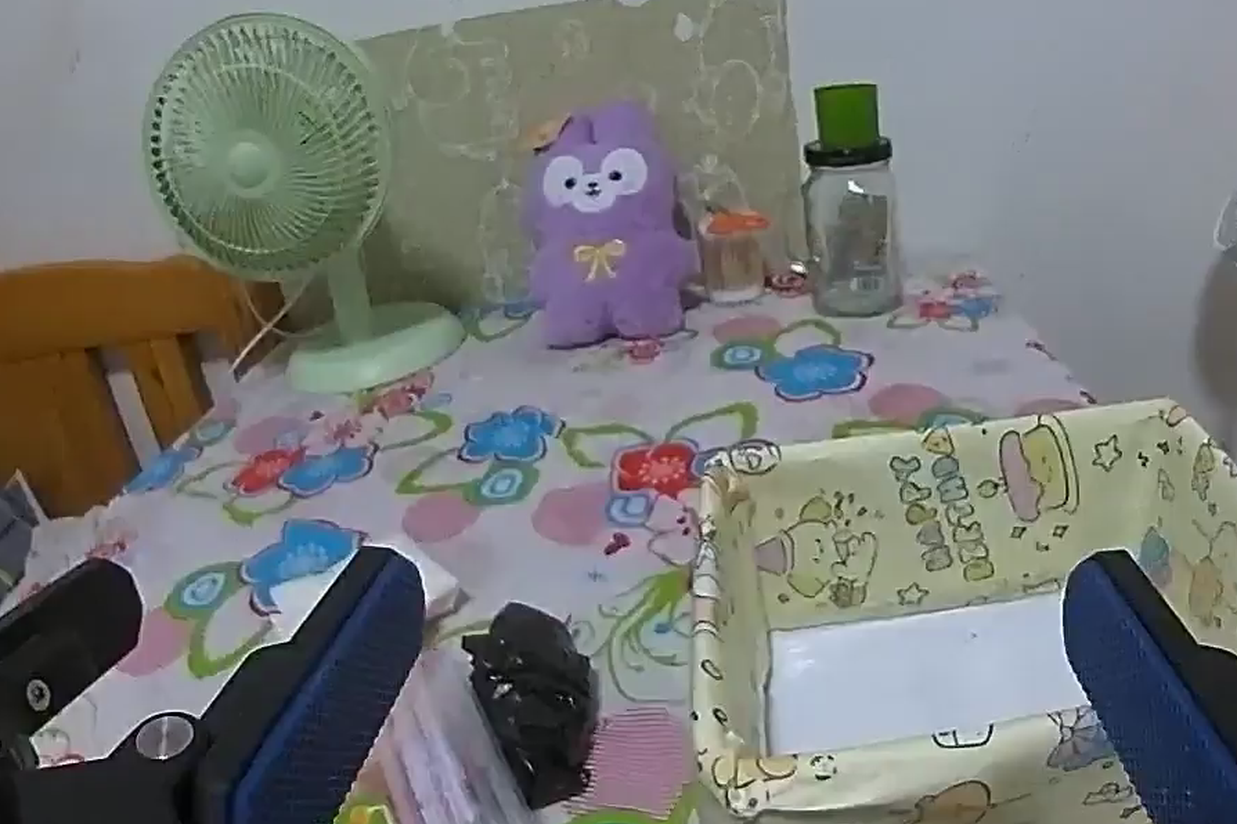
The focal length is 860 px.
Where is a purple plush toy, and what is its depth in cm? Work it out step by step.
Location: (613, 259)
Edge pixels: (530, 231), (675, 214)
Span in the image = √((675 - 530)² + (231 - 214)²) = 146 px
Physical span ≈ 12.4 cm
Distance from the camera = focal length · physical span / span in the image = 860 · 12.4 / 146 = 73.0 cm
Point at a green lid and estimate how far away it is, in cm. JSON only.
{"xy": [853, 103], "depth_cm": 65.0}
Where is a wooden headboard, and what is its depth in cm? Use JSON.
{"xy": [22, 403], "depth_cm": 82.1}
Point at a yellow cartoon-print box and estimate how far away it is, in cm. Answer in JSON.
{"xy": [959, 515], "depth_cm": 32.6}
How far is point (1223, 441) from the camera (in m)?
0.923
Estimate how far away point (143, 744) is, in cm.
6.1
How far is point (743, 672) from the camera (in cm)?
25.5
